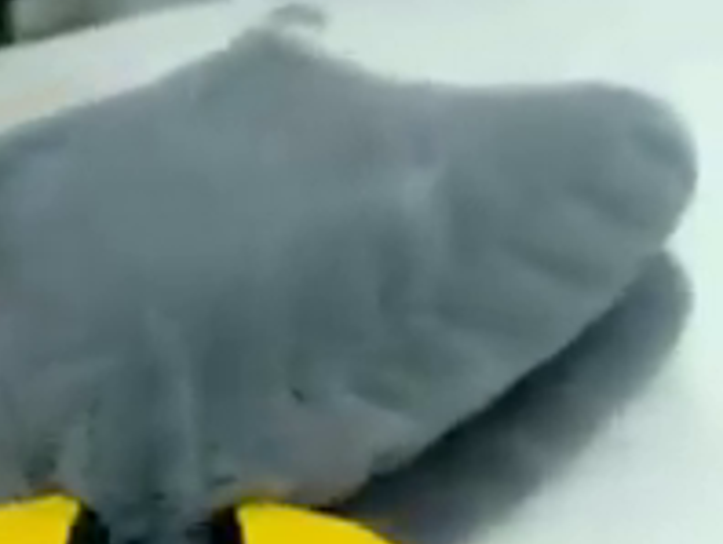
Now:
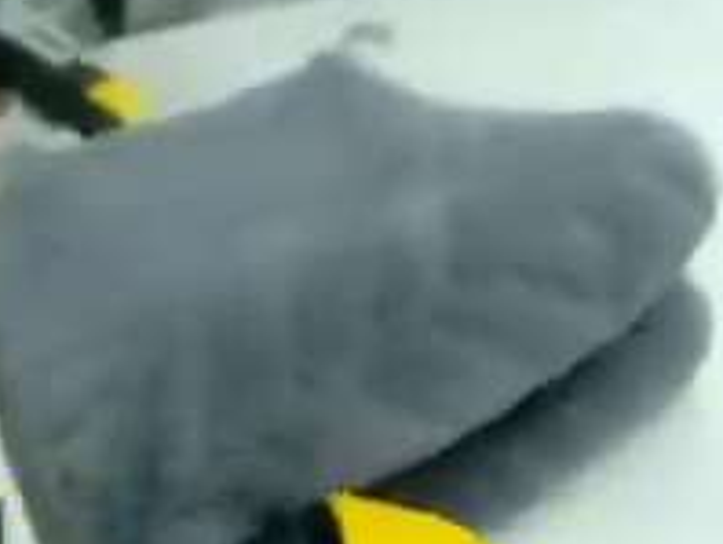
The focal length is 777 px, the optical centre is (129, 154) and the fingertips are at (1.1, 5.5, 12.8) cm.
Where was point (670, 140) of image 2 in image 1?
[649, 115]
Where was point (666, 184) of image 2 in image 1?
[649, 159]
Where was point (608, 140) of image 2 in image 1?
[588, 115]
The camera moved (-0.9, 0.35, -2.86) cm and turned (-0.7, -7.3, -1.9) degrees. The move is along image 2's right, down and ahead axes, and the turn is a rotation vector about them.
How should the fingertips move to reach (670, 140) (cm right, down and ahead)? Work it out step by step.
Same point in image 1: (649, 115)
Lens distortion: too large to triangulate
Estimated depth ≈ 13.9 cm
Right of the camera ≈ 11.7 cm
Down from the camera ≈ -0.3 cm
Offset = (right, down, depth) − fingertips = (11.7, -0.3, 13.9) − (1.1, 5.5, 12.8) = (10.6, -5.8, 1.1) cm
Would the fingertips close on that exact spot? no
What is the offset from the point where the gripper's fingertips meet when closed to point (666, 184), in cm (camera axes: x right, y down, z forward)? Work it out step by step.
Same point in image 1: (649, 159)
Lens distortion: too large to triangulate
Estimated depth ≈ 13.4 cm
Right of the camera ≈ 11.2 cm
Down from the camera ≈ 0.6 cm
Offset = (right, down, depth) − fingertips = (11.2, 0.6, 13.4) − (1.1, 5.5, 12.8) = (10.1, -4.9, 0.6) cm
Would the fingertips close on that exact spot? no
